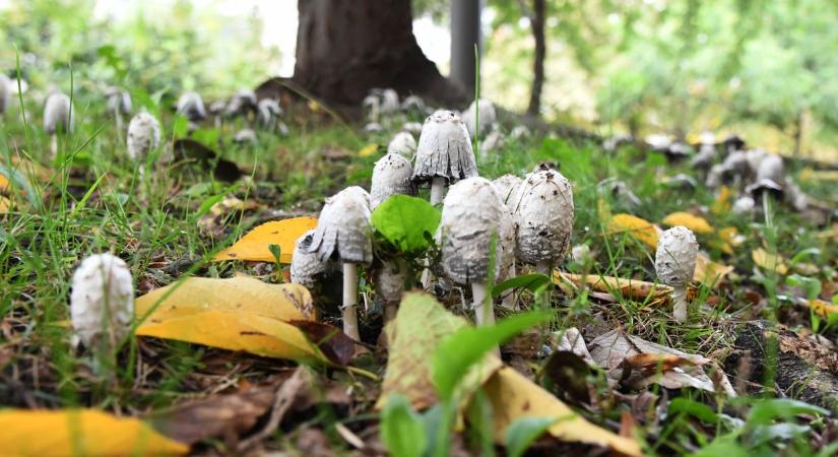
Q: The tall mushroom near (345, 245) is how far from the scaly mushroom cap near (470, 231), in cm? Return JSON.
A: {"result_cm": 7.6}
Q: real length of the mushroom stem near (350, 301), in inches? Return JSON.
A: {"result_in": 1.9}
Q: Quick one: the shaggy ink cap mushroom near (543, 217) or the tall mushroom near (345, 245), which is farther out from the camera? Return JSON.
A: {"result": "shaggy ink cap mushroom"}
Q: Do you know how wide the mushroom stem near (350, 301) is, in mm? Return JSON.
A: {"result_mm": 8}
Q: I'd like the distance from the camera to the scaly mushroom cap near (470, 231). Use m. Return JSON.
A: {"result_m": 0.600}
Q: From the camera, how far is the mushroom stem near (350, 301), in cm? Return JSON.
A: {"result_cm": 63.3}
